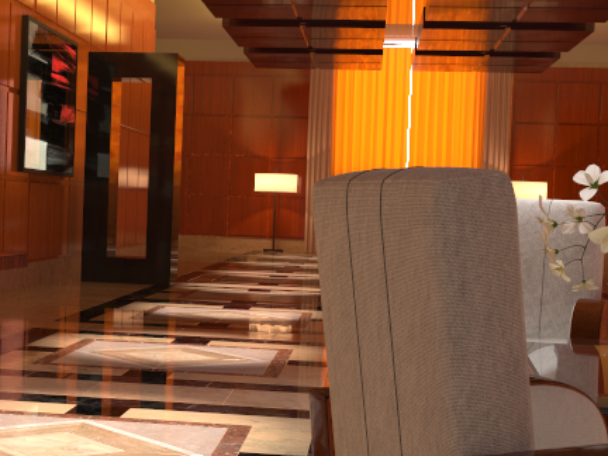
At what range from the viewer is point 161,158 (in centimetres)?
1334

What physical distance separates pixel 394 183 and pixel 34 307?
8507 mm

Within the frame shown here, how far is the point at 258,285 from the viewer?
14.1 m

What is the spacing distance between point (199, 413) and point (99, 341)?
8.66 feet

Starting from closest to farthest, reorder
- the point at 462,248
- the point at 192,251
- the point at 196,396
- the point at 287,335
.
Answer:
the point at 462,248, the point at 196,396, the point at 287,335, the point at 192,251

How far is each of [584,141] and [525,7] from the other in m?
10.1

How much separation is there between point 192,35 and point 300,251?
15.6 feet

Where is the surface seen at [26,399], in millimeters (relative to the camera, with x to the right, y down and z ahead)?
(-1235, 762, 5451)

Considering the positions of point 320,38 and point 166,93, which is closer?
point 166,93

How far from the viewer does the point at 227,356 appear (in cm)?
734

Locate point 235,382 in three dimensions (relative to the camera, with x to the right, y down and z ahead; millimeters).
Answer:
(-347, 781, 6309)

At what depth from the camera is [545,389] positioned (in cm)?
234

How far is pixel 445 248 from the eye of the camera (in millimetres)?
1706

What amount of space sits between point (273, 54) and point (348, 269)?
1789cm

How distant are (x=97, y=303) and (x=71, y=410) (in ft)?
18.1

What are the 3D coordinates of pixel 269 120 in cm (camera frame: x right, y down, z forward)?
(-70, -214, 2487)

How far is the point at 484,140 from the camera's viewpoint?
24.5 metres

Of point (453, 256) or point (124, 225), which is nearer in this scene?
point (453, 256)

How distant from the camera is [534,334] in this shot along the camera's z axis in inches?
200

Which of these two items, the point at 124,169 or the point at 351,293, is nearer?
the point at 351,293

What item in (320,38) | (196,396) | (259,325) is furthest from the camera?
(320,38)

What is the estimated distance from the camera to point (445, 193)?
1703 millimetres

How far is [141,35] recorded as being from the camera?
17334mm
